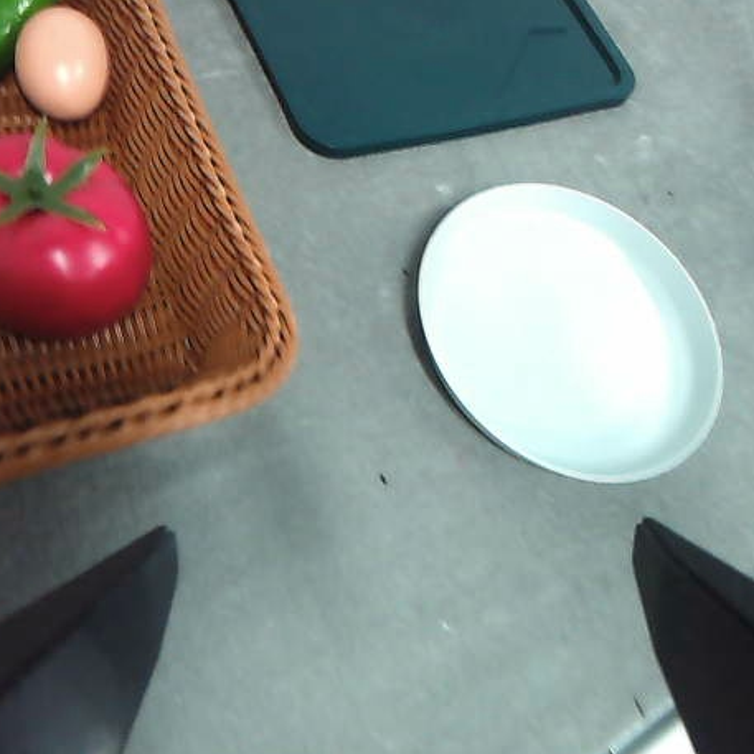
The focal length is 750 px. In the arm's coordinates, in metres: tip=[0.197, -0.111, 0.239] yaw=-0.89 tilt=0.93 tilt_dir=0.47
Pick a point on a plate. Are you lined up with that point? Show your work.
Plate: at (568, 330)
Spot straight below the gripper: (270, 709)
Offset right in the image ≈ 0.153 m
Offset up in the image ≈ 0.203 m
Image right, in the arm's axes = (cos(yaw), sin(yaw)) = (cos(-0.89), sin(-0.89)) = (0.629, -0.777)
Image up, in the arm's axes = (-sin(yaw), cos(yaw)) = (0.777, 0.629)
Move = offset right · image right + offset up · image up = 0.153 · (0.629, -0.777) + 0.203 · (0.777, 0.629) = (0.254, 0.009) m
New position = tip + move = (0.197, -0.111) + (0.254, 0.009) = (0.451, -0.102) m
Distance to move = √(0.254² + 0.009²) = 0.254 m
Lined up (within 0.02 m)? 0.254 ≥ 0.02, so no
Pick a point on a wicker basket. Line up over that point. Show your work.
Wicker basket: at (223, 322)
Spot straight below the gripper: (270, 709)
Offset right in the image ≈ -0.040 m
Offset up in the image ≈ 0.153 m
Image right, in the arm's axes = (cos(yaw), sin(yaw)) = (cos(-0.89), sin(-0.89)) = (0.629, -0.777)
Image up, in the arm's axes = (-sin(yaw), cos(yaw)) = (0.777, 0.629)
Move = offset right · image right + offset up · image up = -0.040 · (0.629, -0.777) + 0.153 · (0.777, 0.629) = (0.094, 0.127) m
New position = tip + move = (0.197, -0.111) + (0.094, 0.127) = (0.291, 0.016) m
Distance to move = √(0.094² + 0.127²) = 0.158 m
Lined up to begin with (within 0.02 m)? 0.158 ≥ 0.02, so no
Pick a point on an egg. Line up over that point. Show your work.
Egg: at (63, 61)
Spot straight below the gripper: (270, 709)
Offset right in the image ≈ -0.129 m
Offset up in the image ≈ 0.270 m
Image right, in the arm's axes = (cos(yaw), sin(yaw)) = (cos(-0.89), sin(-0.89)) = (0.629, -0.777)
Image up, in the arm's axes = (-sin(yaw), cos(yaw)) = (0.777, 0.629)
Move = offset right · image right + offset up · image up = -0.129 · (0.629, -0.777) + 0.270 · (0.777, 0.629) = (0.129, 0.270) m
New position = tip + move = (0.197, -0.111) + (0.129, 0.270) = (0.326, 0.159) m
Distance to move = √(0.129² + 0.270²) = 0.299 m
Lined up to begin with (within 0.02 m)? 0.299 ≥ 0.02, so no
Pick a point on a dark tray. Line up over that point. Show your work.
Dark tray: at (423, 50)
Spot straight below the gripper: (270, 709)
Offset right in the image ≈ 0.062 m
Offset up in the image ≈ 0.401 m
Image right, in the arm's axes = (cos(yaw), sin(yaw)) = (cos(-0.89), sin(-0.89)) = (0.629, -0.777)
Image up, in the arm's axes = (-sin(yaw), cos(yaw)) = (0.777, 0.629)
Move = offset right · image right + offset up · image up = 0.062 · (0.629, -0.777) + 0.401 · (0.777, 0.629) = (0.351, 0.204) m
New position = tip + move = (0.197, -0.111) + (0.351, 0.204) = (0.548, 0.093) m
Distance to move = √(0.351² + 0.204²) = 0.406 m
Lined up to begin with (within 0.02 m)? 0.406 ≥ 0.02, so no
